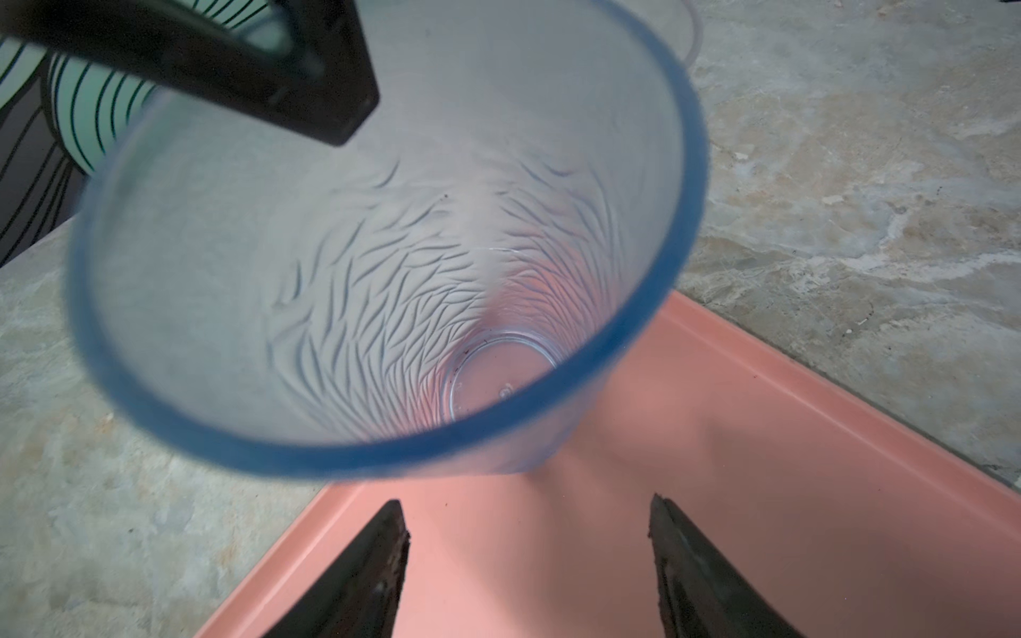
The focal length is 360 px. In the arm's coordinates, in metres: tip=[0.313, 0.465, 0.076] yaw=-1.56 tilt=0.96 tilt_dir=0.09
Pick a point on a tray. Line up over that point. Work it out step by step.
Tray: pixel (774, 497)
Going straight down, the gripper lands at: (537, 521)
Error right in the picture ≈ 0.097 m
Error up in the picture ≈ 0.008 m
Picture right, in the arm's axes = (cos(yaw), sin(yaw)) = (cos(-1.56), sin(-1.56)) = (0.011, -1.000)
Picture up, in the arm's axes = (-sin(yaw), cos(yaw)) = (1.000, 0.011)
Move = error right × picture right + error up × picture up = 0.097 × (0.011, -1.000) + 0.008 × (1.000, 0.011) = (0.009, -0.097) m
Target = tip + move = (0.313, 0.465) + (0.009, -0.097) = (0.322, 0.368) m
Length of the move = √(0.009² + (-0.097)²) = 0.097 m
Lined up before moving (within 0.02 m)? 0.097 ≥ 0.02, so no
